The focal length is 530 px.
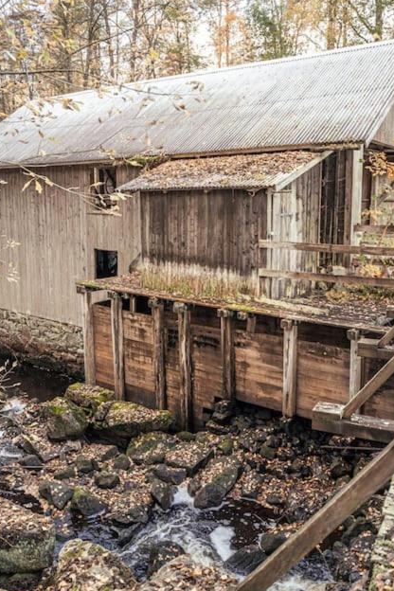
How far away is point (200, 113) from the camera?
45.1 feet

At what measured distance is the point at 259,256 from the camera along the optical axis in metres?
9.89

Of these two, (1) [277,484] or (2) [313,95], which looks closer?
(1) [277,484]

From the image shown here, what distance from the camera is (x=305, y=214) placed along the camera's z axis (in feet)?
35.3

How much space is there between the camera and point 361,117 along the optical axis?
10565mm

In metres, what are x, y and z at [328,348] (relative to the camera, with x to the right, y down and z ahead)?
(2.25, 0.90, 9.13)

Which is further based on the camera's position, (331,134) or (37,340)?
(37,340)

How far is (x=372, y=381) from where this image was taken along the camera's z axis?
16.9ft

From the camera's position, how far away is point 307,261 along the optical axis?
11.0 meters

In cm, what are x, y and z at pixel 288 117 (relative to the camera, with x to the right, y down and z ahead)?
(203, -395, 1173)

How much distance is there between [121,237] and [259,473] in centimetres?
727

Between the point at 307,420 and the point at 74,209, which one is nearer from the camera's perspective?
the point at 307,420

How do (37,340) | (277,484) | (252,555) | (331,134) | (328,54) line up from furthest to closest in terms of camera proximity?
(37,340) → (328,54) → (331,134) → (277,484) → (252,555)

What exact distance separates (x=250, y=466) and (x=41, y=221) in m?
10.1

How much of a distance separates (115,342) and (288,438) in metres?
4.47

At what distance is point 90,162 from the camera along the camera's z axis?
1373 centimetres

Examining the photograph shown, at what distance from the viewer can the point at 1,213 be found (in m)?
17.1

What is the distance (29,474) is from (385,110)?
990cm

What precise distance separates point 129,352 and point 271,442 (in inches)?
155

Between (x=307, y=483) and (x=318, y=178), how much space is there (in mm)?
5977

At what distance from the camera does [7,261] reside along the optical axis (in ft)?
57.7

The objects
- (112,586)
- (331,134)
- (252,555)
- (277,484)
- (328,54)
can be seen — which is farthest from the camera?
(328,54)

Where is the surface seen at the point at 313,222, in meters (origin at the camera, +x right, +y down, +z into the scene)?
(2.43, -1.53, 11.01)
